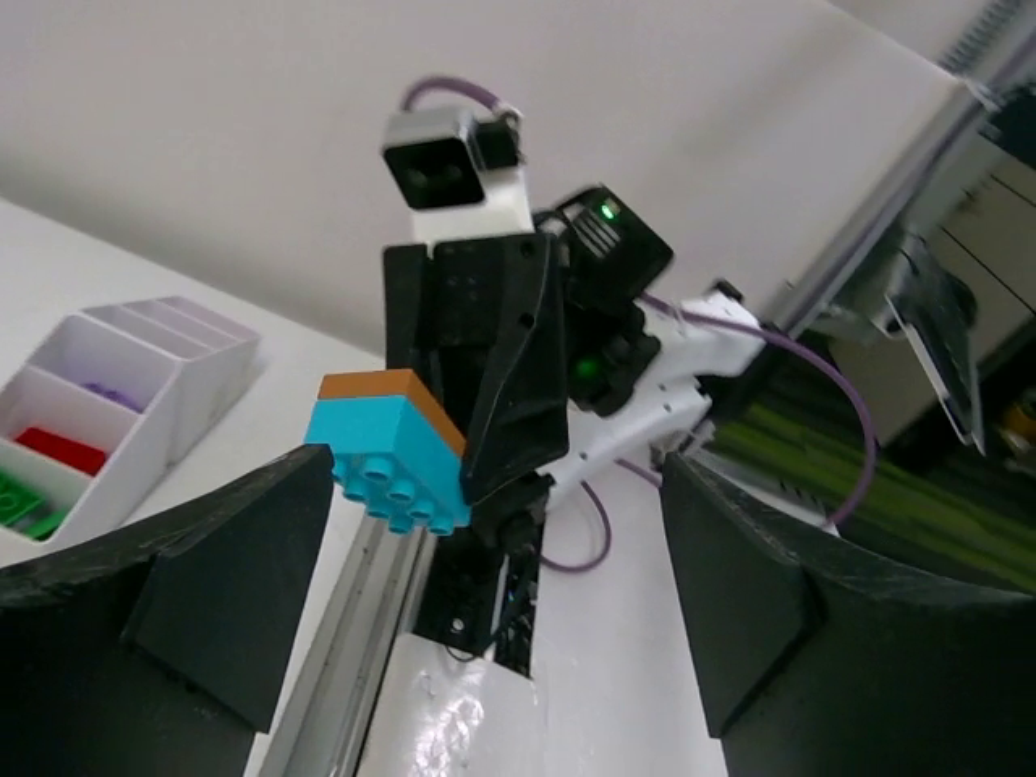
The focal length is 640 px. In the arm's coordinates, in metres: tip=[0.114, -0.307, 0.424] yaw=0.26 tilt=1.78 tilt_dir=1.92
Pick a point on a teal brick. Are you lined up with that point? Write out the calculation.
Teal brick: pixel (386, 468)
Going straight down, the gripper lands: below the picture
Error right in the picture ≈ -0.019 m
Error up in the picture ≈ 0.025 m
Picture right, in the arm's axes = (cos(yaw), sin(yaw)) = (cos(0.26), sin(0.26)) = (0.966, 0.257)
Picture up, in the arm's axes = (-sin(yaw), cos(yaw)) = (-0.257, 0.966)
Move = error right × picture right + error up × picture up = -0.019 × (0.966, 0.257) + 0.025 × (-0.257, 0.966) = (-0.025, 0.019) m
Goal = tip + move = (0.114, -0.307) + (-0.025, 0.019) = (0.089, -0.288) m
Length of the move = √((-0.025)² + 0.019²) = 0.031 m
Lined up (within 0.02 m)? 0.031 ≥ 0.02, so no
